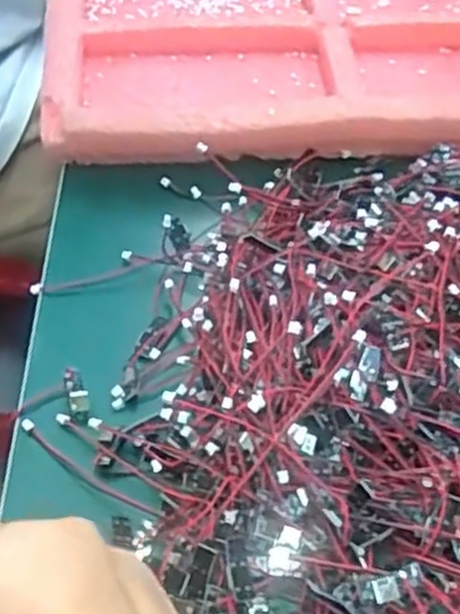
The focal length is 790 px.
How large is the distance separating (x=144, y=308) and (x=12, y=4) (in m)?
0.473

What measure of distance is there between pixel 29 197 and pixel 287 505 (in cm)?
47.9

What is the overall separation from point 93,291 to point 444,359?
16.6 cm

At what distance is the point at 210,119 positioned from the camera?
41.2 cm

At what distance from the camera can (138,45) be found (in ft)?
1.534

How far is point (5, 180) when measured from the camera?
2.299 ft

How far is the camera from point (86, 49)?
0.469 metres

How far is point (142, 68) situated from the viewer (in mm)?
471

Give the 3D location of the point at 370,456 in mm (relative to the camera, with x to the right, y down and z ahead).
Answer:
(54, 58, 303)

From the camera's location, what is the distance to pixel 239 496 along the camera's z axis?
0.295m

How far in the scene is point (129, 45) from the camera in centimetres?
46.9

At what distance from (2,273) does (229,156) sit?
1.627ft

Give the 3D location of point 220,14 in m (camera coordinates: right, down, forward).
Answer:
(-0.007, -0.181, 0.508)

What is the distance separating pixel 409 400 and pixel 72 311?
16.4 centimetres

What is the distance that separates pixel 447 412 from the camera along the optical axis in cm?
30.6

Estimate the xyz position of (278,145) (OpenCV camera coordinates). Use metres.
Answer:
(0.025, -0.084, 0.425)

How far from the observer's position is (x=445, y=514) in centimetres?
29.1
